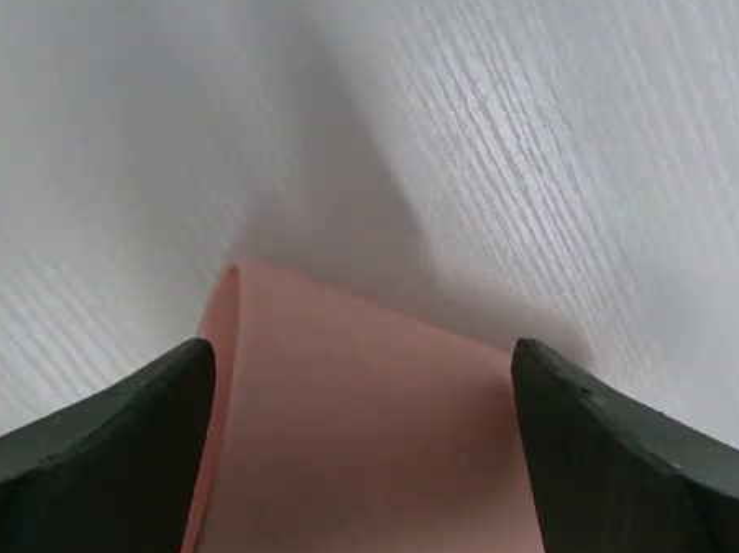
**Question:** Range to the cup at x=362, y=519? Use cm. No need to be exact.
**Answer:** 13 cm.

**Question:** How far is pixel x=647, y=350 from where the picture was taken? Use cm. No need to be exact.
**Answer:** 21 cm.

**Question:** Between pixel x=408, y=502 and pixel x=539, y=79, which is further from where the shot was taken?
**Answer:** Pixel x=539, y=79.

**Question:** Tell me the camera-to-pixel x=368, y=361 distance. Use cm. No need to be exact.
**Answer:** 15 cm.

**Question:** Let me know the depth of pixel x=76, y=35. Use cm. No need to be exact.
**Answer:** 15 cm.

